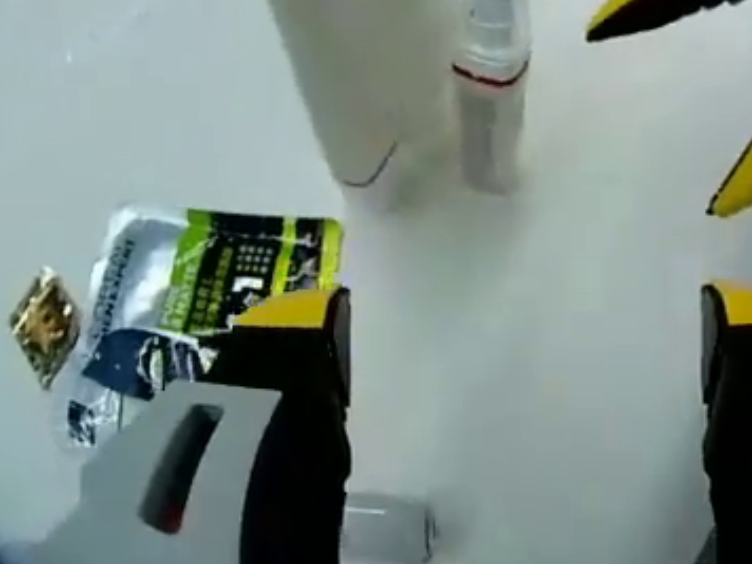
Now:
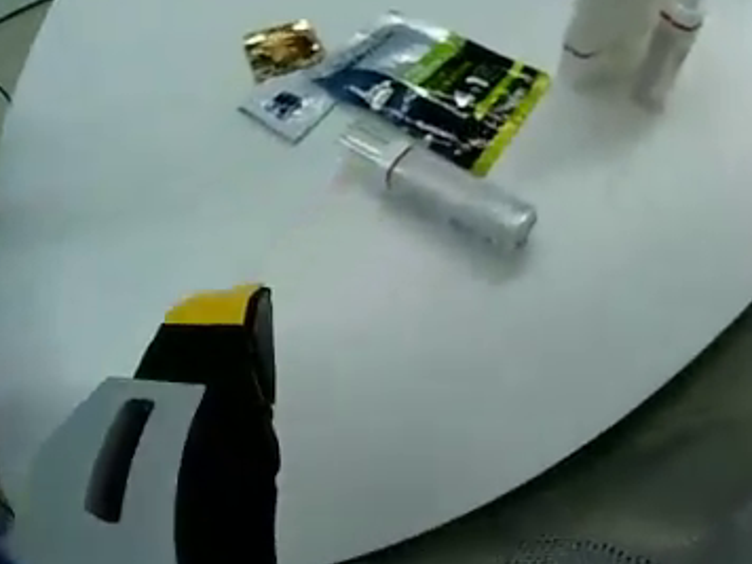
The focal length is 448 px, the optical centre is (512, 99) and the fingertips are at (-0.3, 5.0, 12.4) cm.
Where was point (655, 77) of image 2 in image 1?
[489, 154]
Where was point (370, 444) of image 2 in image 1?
out of view
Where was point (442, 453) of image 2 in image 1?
out of view
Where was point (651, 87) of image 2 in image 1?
[490, 168]
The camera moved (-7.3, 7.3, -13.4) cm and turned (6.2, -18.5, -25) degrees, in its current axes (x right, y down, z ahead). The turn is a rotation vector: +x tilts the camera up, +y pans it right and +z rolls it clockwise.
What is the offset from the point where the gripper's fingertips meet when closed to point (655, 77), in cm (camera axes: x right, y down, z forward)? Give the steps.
Same point in image 1: (489, 154)
Lens distortion: small
Without the rotation = (489, 154) rotated by (-6.2, 18.5, 25) degrees = (599, 222)
Parallax in y = 222 - 77 = 145 px
Pixels from centre = 222 - 99 = 123 px
Depth = (focal length * move down - pixels from centre * move ahead) / parallax = (448 * 7.3 - 123 * (-13.4)) / 145 = (3270.4 - (-1648.2)) / 145 = 4918.6 / 145 = 33.9 cm
Right of the camera ~ 11.3 cm
Down from the camera ~ -1.8 cm
From the fingertips = (right, down, depth) - fingertips = (11.3, -1.8, 33.9) - (-0.3, 5.0, 12.4) = (11.6, -6.8, 21.5) cm
Is that point where the fingertips would close? no
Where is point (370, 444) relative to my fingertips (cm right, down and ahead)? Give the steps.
Same point in image 1: out of view, so can't triangulate
Depth by eye ~ 15.1 cm
Right of the camera ~ -6.5 cm
Down from the camera ~ 15.7 cm
From the fingertips = (right, down, depth) - fingertips = (-6.5, 15.7, 15.1) - (-0.3, 5.0, 12.4) = (-6.2, 10.7, 2.7) cm
Is that point where the fingertips would close? no
